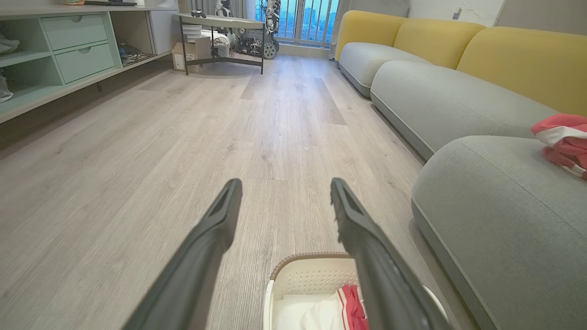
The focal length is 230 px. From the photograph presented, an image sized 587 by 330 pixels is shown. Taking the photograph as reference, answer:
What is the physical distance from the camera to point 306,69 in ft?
8.947

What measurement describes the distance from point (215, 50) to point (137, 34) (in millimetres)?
938

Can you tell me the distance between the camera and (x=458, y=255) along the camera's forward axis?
20.12 inches

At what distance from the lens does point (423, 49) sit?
2066 millimetres

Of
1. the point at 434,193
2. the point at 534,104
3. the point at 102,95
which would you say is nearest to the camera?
the point at 434,193

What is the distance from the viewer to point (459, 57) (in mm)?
1673

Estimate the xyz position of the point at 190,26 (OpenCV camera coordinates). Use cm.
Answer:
(-91.1, -119.4, 200.3)

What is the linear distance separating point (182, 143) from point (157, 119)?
331 millimetres

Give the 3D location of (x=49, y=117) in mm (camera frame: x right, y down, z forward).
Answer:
(-1328, -222, 1172)

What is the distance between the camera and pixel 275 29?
3087mm

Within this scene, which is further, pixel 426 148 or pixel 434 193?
pixel 426 148

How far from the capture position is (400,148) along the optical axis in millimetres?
1250

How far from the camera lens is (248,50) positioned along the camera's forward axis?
10.573 feet

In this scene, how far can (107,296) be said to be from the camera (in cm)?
49.5

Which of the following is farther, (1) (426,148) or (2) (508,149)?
(1) (426,148)

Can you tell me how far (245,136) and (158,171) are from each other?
1.463 ft

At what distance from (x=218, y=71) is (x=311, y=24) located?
7.193 ft
